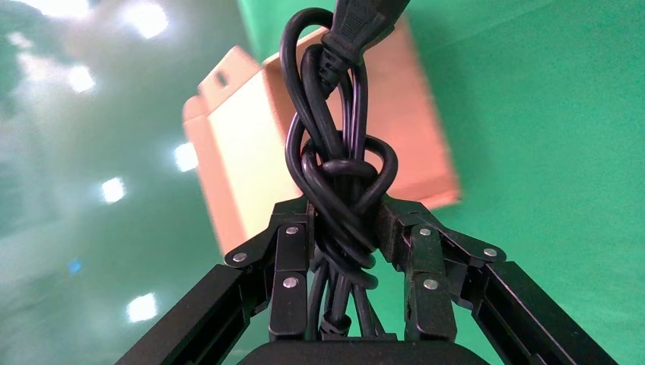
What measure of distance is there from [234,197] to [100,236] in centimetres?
43.2

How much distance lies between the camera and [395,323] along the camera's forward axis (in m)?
0.460

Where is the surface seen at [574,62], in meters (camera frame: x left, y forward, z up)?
(-0.255, 0.333, 0.126)

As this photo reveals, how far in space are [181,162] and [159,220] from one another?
14.7cm

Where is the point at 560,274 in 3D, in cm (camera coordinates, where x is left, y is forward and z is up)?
(-26.6, 36.9, -9.9)

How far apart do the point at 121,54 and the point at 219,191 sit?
0.354 m

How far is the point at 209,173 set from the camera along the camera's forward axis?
56.4 centimetres

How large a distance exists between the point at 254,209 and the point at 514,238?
367mm

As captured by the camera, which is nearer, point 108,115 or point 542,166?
point 542,166

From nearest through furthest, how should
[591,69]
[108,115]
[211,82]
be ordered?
1. [591,69]
2. [211,82]
3. [108,115]

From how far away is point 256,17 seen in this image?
49.8 centimetres

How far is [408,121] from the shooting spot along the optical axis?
0.408 metres

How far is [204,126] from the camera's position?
555 mm

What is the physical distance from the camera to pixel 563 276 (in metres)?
0.368

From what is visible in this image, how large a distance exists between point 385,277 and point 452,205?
0.135 m

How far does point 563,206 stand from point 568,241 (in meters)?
0.040

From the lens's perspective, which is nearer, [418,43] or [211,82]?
[418,43]

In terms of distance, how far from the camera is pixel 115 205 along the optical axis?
72.3cm

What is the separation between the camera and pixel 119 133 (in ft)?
2.254

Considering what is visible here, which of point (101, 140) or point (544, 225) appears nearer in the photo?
point (544, 225)

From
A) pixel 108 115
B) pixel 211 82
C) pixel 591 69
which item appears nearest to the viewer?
pixel 591 69

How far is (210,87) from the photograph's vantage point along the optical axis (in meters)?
0.529

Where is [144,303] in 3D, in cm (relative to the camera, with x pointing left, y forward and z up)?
(39.6, 72.5, -25.9)
